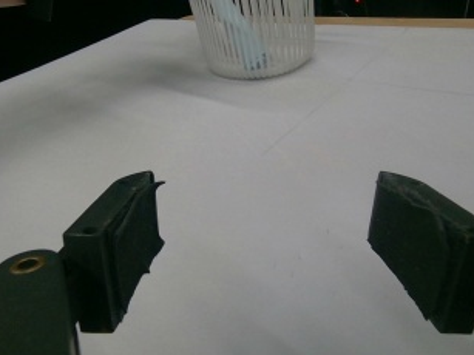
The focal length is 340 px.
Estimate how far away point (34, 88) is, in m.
0.46
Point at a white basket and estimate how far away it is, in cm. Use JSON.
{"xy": [257, 33], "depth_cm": 31.3}
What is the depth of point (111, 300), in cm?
7.3
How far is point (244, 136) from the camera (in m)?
0.27
